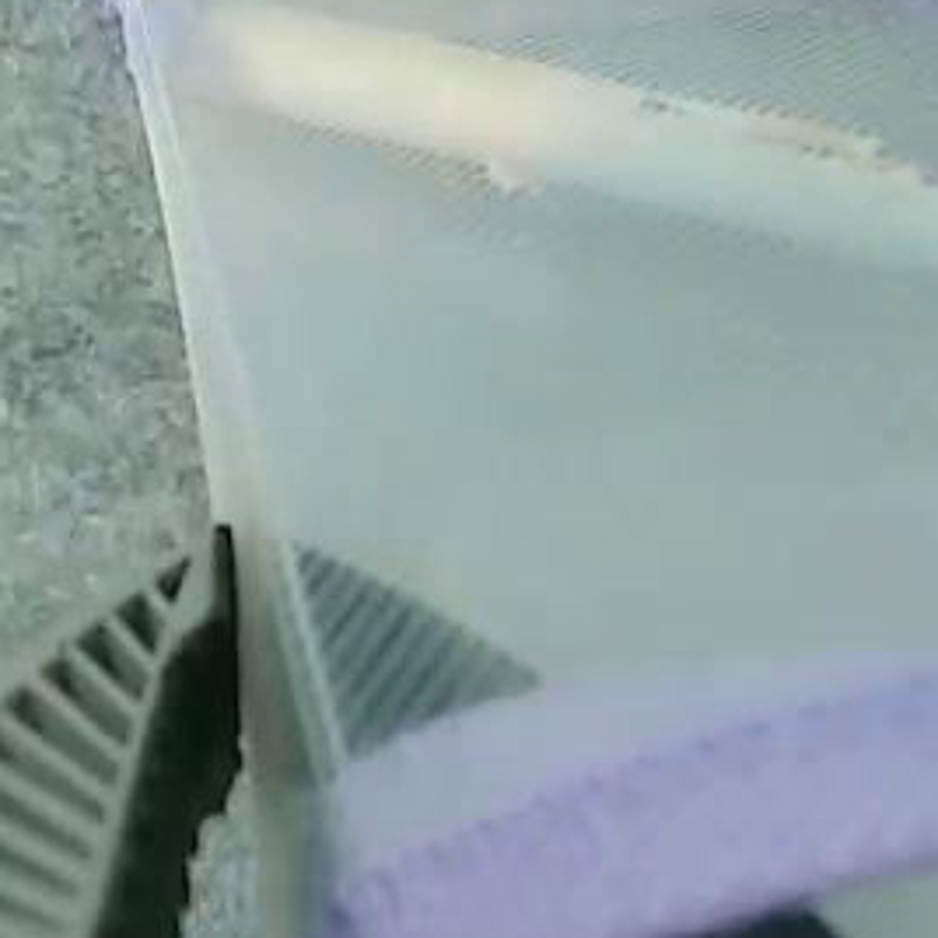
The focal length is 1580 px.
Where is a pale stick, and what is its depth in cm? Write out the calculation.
Location: (659, 148)
Edges: (665, 210), (688, 100)
Span in the image = √((688 - 665)² + (210 - 100)²) = 112 px
Real span ≈ 1.8 cm
Distance from the camera = focal length × real span / span in the image = 1580 × 1.8 / 112 = 25.4 cm
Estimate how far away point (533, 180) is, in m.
0.239
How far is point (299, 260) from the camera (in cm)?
23.0
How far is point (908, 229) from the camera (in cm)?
23.6
